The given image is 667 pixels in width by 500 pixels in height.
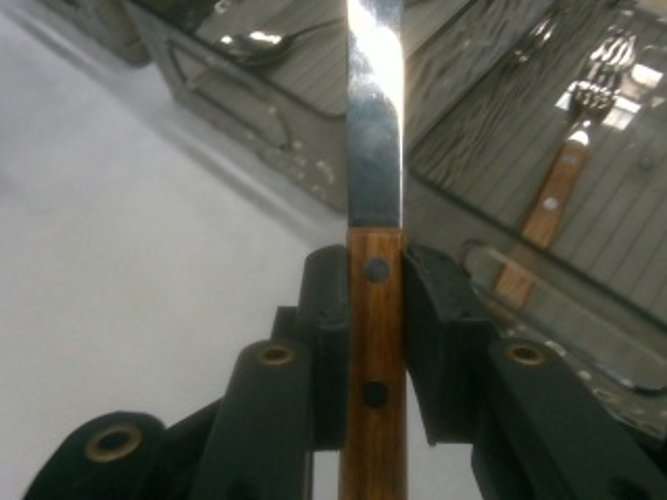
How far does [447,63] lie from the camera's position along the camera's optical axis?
22.0 cm

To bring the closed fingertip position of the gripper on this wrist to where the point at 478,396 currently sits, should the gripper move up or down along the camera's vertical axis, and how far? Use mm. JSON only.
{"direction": "down", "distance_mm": 17}

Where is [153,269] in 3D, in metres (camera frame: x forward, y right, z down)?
(0.237, -0.094, 0.010)

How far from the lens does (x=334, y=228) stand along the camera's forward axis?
24.2 centimetres

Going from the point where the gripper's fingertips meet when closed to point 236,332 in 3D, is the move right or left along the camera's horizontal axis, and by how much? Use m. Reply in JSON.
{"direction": "left", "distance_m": 0.056}

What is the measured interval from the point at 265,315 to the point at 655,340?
0.515 feet

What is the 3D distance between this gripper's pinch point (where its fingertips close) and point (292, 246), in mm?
130

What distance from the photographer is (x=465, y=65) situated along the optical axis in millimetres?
244

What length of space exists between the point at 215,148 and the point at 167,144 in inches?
1.21

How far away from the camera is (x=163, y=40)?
0.229 metres

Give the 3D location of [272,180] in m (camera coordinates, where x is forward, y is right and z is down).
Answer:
(0.259, -0.035, -0.040)

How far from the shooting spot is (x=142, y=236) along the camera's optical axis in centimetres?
24.7

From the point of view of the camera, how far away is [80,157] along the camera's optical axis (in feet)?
0.900

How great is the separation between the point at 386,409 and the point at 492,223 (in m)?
0.092

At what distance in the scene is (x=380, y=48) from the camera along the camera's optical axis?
93 mm

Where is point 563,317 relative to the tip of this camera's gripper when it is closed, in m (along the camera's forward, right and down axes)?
(0.053, 0.075, 0.018)

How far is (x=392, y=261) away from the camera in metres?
0.087

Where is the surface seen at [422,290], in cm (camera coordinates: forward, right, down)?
(8.0, 1.6, 0.7)

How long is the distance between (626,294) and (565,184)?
0.206 ft

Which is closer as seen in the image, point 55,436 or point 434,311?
point 434,311

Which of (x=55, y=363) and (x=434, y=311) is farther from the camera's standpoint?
(x=55, y=363)

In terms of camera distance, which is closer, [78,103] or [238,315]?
[238,315]

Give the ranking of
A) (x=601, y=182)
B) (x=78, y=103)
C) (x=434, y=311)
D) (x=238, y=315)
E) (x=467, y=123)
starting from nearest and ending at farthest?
1. (x=434, y=311)
2. (x=467, y=123)
3. (x=238, y=315)
4. (x=601, y=182)
5. (x=78, y=103)

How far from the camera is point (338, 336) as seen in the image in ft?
0.232

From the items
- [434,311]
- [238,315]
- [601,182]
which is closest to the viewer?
[434,311]

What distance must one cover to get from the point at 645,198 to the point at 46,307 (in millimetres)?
317

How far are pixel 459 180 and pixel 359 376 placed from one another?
18.6cm
